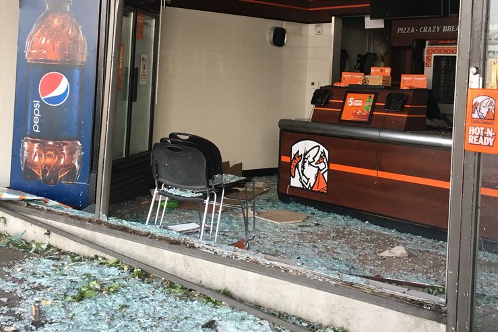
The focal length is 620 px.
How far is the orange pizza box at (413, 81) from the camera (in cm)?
557.0
